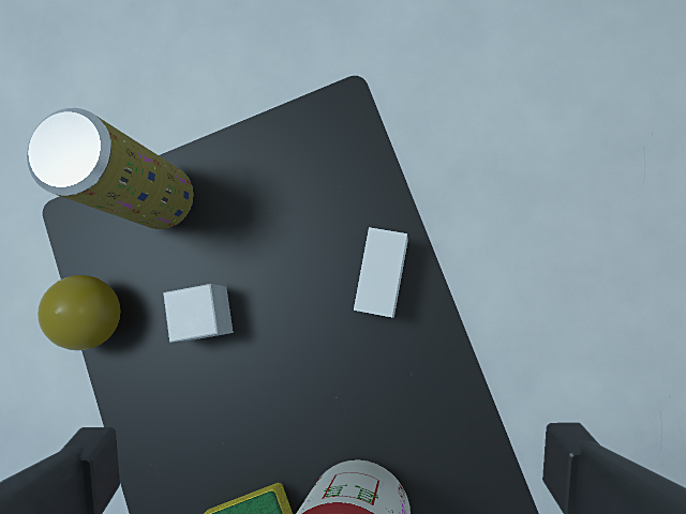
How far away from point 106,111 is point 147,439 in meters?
0.27

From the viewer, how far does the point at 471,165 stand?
44.1 centimetres

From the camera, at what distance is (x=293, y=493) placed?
43.0cm

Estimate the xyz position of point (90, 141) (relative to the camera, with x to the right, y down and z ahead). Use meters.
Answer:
(-0.146, -0.067, 0.336)

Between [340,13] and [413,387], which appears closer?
[413,387]

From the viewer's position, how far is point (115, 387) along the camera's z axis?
45.7 cm

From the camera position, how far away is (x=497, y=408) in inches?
16.48

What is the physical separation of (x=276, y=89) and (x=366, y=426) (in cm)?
27.3

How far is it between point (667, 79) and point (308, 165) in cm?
27.5

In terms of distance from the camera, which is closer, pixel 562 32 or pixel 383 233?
pixel 383 233

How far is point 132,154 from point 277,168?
125mm

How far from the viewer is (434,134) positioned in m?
0.45

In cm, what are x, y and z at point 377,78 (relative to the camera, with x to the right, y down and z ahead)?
(2.8, -14.1, 45.8)

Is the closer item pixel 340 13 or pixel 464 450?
pixel 464 450

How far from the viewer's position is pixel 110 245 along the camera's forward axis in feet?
1.54

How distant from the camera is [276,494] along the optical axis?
0.41 meters

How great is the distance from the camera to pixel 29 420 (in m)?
0.46
